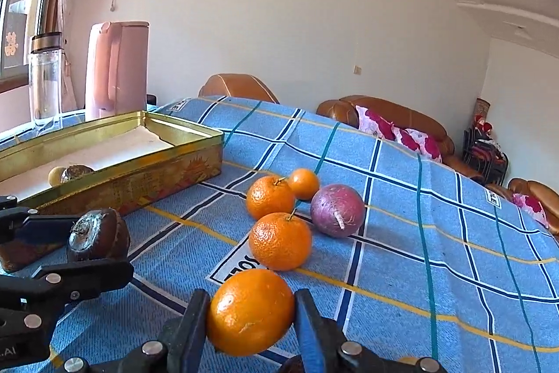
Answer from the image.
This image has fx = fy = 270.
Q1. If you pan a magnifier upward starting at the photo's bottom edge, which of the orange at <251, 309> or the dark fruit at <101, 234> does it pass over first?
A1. the orange

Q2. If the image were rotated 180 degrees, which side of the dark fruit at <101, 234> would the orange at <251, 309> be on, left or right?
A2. left

